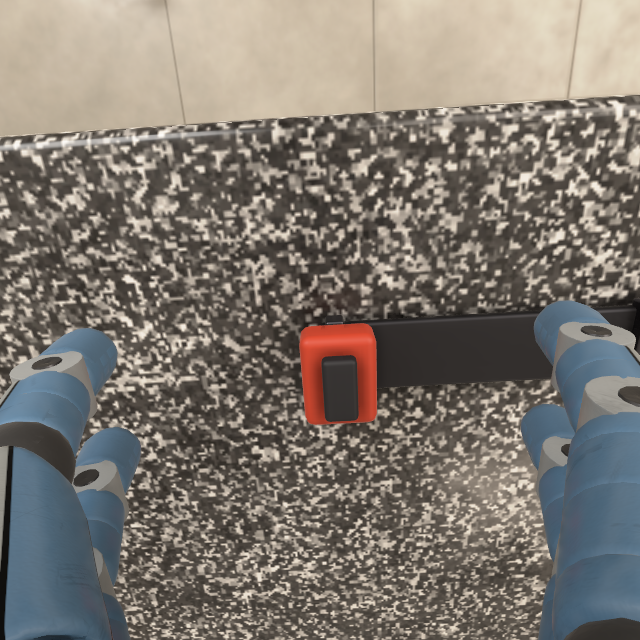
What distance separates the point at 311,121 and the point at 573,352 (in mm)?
194

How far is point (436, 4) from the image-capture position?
0.969 meters

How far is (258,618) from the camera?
372mm

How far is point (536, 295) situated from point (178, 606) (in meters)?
0.402

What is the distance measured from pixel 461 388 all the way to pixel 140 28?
116.8cm

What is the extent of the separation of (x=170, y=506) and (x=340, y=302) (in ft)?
0.721

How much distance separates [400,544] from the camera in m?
0.340

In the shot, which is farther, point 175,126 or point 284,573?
point 284,573

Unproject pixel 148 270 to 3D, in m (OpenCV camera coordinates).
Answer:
(-0.110, -0.032, 0.258)

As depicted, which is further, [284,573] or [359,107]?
[359,107]

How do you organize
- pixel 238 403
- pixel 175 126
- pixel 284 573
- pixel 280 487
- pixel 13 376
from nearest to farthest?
pixel 13 376 → pixel 175 126 → pixel 238 403 → pixel 280 487 → pixel 284 573

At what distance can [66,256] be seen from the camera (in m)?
0.254

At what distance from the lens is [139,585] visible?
0.357 meters

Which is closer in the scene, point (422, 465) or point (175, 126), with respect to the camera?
point (175, 126)

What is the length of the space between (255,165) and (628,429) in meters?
0.221

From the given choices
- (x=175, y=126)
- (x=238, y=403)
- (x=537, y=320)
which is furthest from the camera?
(x=238, y=403)

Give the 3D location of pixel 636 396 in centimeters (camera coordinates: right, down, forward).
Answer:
(5.6, 1.4, 7.2)

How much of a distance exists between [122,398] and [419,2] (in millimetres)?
1133

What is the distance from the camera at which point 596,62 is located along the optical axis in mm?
1012

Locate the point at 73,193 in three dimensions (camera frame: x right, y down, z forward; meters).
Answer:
(-0.148, -0.076, 0.241)

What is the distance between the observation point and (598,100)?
229 millimetres

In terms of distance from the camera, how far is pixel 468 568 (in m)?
0.350

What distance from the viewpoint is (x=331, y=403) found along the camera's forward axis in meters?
0.230
